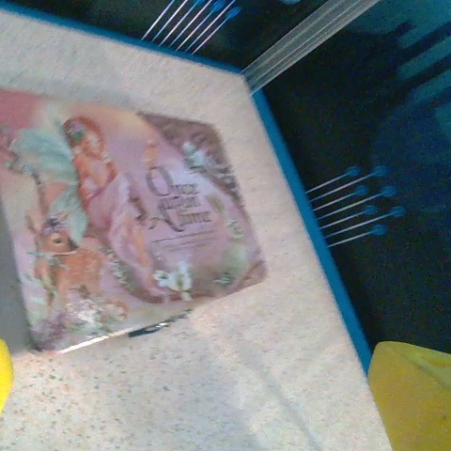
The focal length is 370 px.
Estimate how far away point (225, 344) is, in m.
0.418
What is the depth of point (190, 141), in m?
0.363
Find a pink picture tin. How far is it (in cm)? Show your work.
Pixel: (107, 221)
Endpoints: (70, 103), (135, 330)
Span in pixels = sqrt((135 - 70)^2 + (330 - 103)^2) = 236 px
Actual span: about 17.6 cm
Depth = focal length * actual span / span in pixels = 370 * 17.6 / 236 = 27.6 cm
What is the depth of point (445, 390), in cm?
6.7
